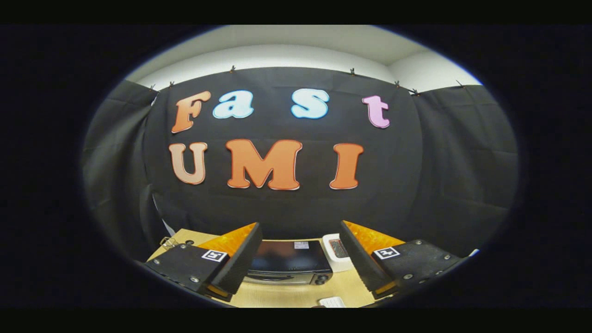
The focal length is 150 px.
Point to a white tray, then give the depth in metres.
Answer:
(336, 253), 0.517 metres

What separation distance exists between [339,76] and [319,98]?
0.26 m

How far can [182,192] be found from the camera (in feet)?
2.55

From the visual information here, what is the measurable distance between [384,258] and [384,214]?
976 millimetres

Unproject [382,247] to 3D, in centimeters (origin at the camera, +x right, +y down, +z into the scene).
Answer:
(6.0, 6.2, 8.5)

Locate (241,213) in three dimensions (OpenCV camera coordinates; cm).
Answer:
(-34.4, 27.3, 80.9)

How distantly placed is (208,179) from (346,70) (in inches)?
51.40

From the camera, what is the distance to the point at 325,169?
2.632ft

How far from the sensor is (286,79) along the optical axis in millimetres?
728

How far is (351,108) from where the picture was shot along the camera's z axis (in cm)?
77.5

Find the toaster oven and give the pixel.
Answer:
[289, 263]

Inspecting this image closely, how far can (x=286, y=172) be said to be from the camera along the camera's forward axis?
79.3cm

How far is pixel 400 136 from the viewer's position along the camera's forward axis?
814 millimetres

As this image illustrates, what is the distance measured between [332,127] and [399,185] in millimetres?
616

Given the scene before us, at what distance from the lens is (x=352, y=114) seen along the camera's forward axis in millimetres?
778

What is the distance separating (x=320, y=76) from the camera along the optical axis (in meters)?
0.74

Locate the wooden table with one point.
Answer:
[286, 293]
